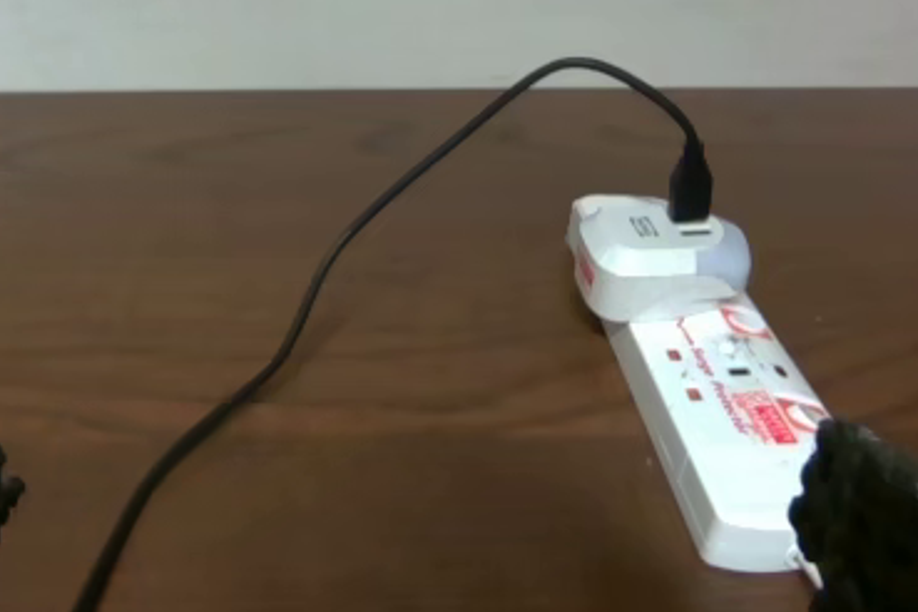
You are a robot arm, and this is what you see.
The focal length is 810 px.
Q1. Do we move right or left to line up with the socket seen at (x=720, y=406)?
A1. Right for the socket seen at (x=720, y=406).

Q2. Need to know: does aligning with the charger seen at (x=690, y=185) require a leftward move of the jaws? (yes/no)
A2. no

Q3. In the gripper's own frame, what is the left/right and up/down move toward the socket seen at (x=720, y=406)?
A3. The sideways and vertical offset from the gripper's axis to the socket seen at (x=720, y=406) is 12.4 cm right and 11.8 cm down.

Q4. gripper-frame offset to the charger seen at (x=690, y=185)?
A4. It's 12.9 cm right, 6.2 cm down and 24.6 cm forward in the gripper's frame.

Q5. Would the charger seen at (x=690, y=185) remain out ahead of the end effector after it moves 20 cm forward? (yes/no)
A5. yes

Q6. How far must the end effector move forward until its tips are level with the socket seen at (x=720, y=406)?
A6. About 17.0 cm, forward only.

